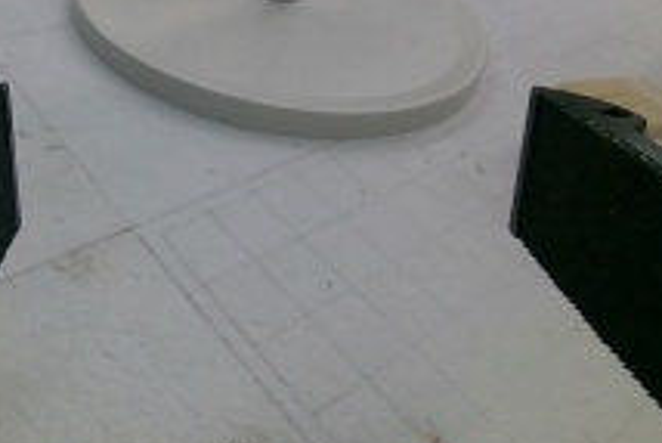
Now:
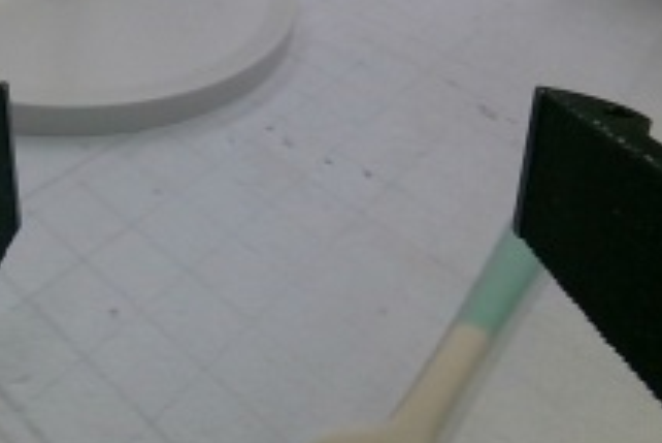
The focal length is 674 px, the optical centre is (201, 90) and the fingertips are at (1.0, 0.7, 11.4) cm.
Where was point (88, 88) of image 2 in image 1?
[301, 95]
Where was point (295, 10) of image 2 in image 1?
[485, 55]
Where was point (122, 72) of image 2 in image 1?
[330, 87]
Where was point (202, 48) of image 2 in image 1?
[401, 75]
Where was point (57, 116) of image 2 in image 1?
[273, 115]
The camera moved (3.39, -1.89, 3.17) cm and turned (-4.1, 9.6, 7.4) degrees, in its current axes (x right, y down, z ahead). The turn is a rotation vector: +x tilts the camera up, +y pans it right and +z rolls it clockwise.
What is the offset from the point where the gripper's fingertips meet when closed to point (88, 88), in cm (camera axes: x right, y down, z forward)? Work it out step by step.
Same point in image 1: (301, 95)
Lens distortion: small
With the camera's turn undone = (301, 95) rotated by (4.1, -9.6, -7.4) degrees = (184, 41)
Parallax in x = 184 - 88 = 96 px
Pixels from centre = 184 - 201 = -17 px
Depth = (focal length · move right - pixels from centre · move ahead) / parallax = (674 · 3.39 - (-17) · 3.17) / 96 = (2284.86 - (-53.89)) / 96 = 2338.75 / 96 = 24.4 cm
Right of the camera = (x - centre x) · depth / focal length = (88 - 201) · 24.4 / 674 = -4.1 cm
Down from the camera = (y - centre y) · depth / focal length = (88 - 90) · 24.4 / 674 = -0.1 cm
From the fingertips = (right, down, depth) - fingertips = (-4.1, -0.1, 24.4) - (1.0, 0.7, 11.4) = (-5.1, -0.8, 13.0) cm
Is that point where the fingertips would close? no
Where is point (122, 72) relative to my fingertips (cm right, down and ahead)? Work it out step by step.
Same point in image 1: (330, 87)
Lens distortion: small
With the camera's turn undone = (330, 87) rotated by (4.1, -9.6, -7.4) degrees = (212, 30)
Parallax in x = 212 - 122 = 90 px
Pixels from centre = 212 - 201 = 11 px
Depth = (focal length · move right - pixels from centre · move ahead) / parallax = (674 · 3.39 - 11 · 3.17) / 90 = (2284.86 - 34.87) / 90 = 2249.99 / 90 = 25.0 cm
Right of the camera = (x - centre x) · depth / focal length = (122 - 201) · 25.0 / 674 = -2.9 cm
Down from the camera = (y - centre y) · depth / focal length = (72 - 90) · 25.0 / 674 = -0.7 cm
From the fingertips = (right, down, depth) - fingertips = (-2.9, -0.7, 25.0) - (1.0, 0.7, 11.4) = (-3.9, -1.4, 13.6) cm
Is that point where the fingertips would close? no
